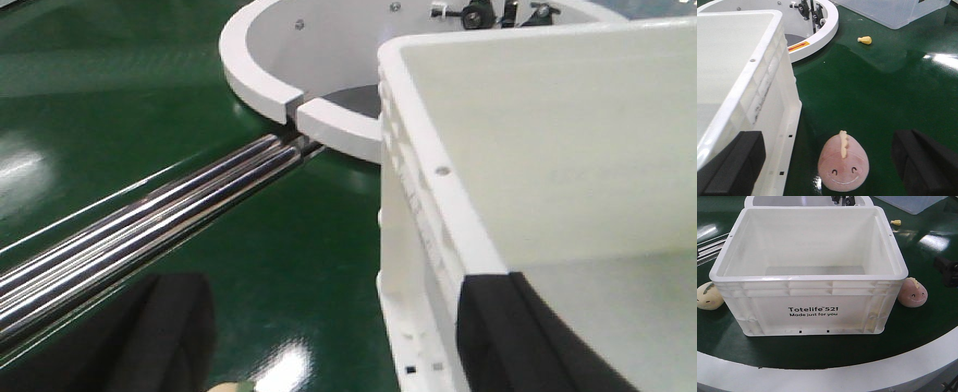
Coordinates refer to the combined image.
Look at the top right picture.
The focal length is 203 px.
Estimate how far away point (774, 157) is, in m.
0.364
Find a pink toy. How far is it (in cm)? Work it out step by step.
Pixel: (843, 163)
Edges: (823, 146), (861, 184)
Size in the image = √((861 − 823)² + (184 − 146)²) = 54 px
Real size ≈ 8.0 cm
Depth = focal length × real size ÷ size in the image = 203 × 8.0 ÷ 54 = 30.1 cm
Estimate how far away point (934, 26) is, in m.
0.701
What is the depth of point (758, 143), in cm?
10.8
